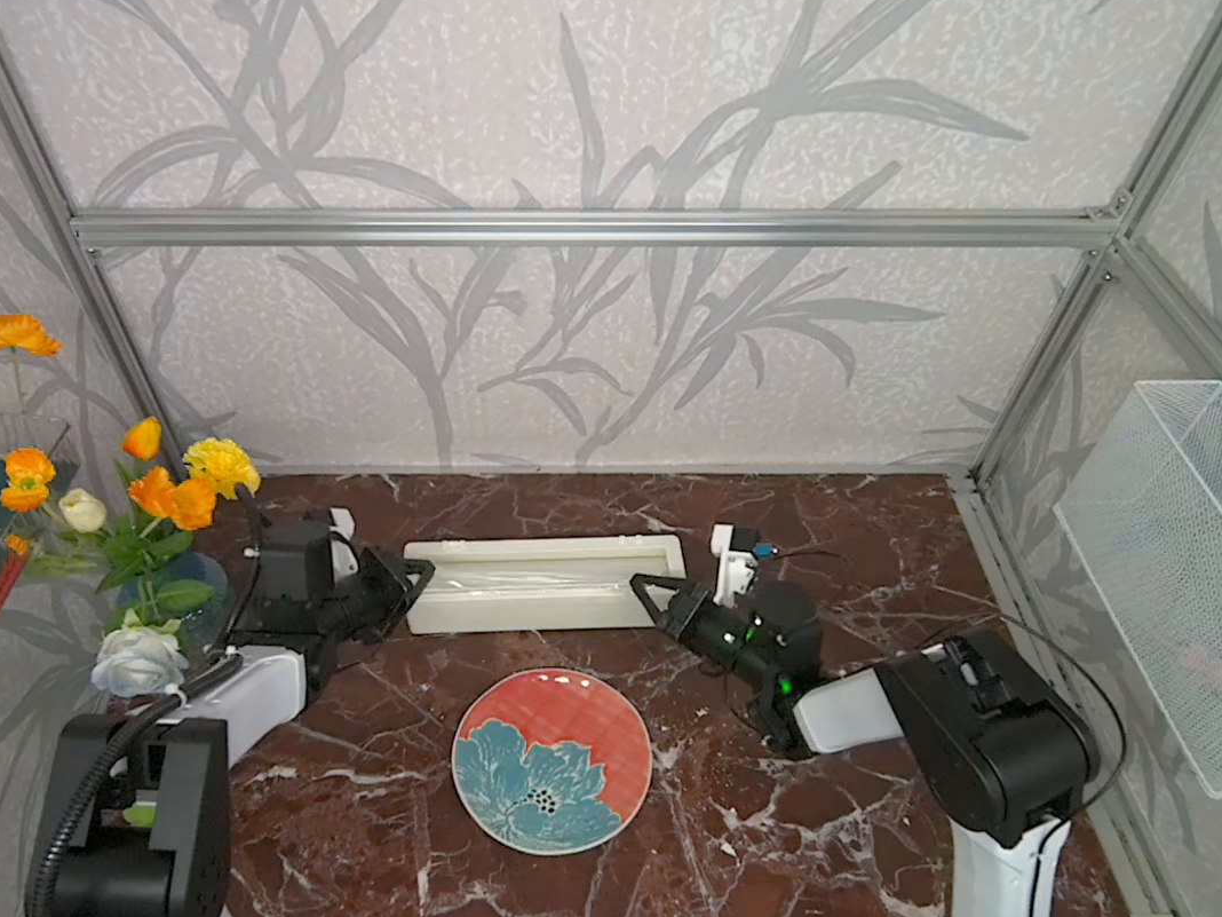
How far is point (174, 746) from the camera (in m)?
0.488
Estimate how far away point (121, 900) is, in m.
0.465
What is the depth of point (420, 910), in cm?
84.7
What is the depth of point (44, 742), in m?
0.942
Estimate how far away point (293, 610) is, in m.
0.746
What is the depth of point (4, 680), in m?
0.883
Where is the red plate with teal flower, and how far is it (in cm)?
(548, 763), 93.4 cm
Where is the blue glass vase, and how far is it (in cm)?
(193, 566), 93.2 cm
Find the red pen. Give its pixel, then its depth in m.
(13, 568), 0.714 m
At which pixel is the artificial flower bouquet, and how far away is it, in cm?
(160, 506), 73.8 cm
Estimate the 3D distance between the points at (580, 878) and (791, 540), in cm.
54.6
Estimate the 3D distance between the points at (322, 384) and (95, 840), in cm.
77.4
